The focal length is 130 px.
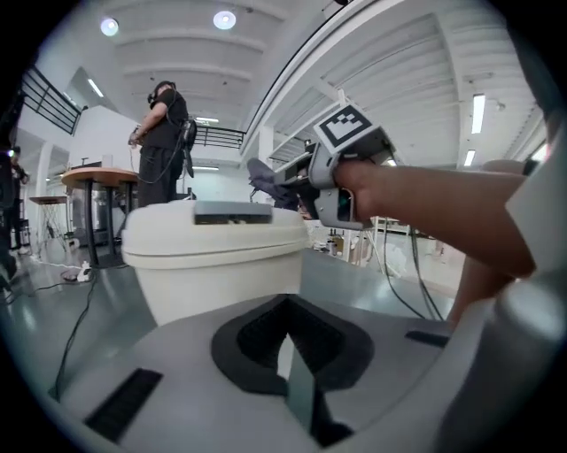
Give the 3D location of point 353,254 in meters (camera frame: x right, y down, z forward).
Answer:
(0.706, 0.276, 1.278)

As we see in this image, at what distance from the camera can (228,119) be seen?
5502mm

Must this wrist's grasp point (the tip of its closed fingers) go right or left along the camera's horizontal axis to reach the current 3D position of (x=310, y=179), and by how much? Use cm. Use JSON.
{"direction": "right", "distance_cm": 2.5}

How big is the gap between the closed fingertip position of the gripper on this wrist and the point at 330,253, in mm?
1655

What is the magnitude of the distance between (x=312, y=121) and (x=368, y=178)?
1.758 metres

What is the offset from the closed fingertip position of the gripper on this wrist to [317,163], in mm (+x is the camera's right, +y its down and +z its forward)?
(33, -133, 43)

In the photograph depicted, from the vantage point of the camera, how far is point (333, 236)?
1678 mm

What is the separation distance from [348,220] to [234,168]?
607.9 centimetres

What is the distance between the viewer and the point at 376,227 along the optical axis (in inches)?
53.49

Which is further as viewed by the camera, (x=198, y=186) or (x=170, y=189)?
(x=198, y=186)

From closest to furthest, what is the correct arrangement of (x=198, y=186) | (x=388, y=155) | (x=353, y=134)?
(x=353, y=134) < (x=388, y=155) < (x=198, y=186)

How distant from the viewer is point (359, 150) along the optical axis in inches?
5.38

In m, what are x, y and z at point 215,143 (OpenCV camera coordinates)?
(-2.553, -3.124, 4.152)

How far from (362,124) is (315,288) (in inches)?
29.26

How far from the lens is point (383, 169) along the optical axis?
0.124 meters

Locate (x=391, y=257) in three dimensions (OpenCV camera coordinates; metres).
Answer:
(1.084, 0.309, 1.133)

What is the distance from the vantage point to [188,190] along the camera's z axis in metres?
3.764

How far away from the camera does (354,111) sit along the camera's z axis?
11.6cm

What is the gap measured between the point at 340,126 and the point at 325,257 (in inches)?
47.03

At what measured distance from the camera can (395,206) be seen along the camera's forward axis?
0.121 meters

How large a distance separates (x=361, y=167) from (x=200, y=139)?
5.669 metres

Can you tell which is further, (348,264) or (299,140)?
(299,140)

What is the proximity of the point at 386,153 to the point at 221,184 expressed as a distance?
5.889m

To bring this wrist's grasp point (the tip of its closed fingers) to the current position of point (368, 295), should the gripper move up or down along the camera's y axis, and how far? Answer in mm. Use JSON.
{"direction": "down", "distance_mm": 296}

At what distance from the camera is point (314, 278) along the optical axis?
827mm

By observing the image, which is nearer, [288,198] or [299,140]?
[288,198]

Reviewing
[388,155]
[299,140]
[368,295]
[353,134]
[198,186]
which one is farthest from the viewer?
[198,186]
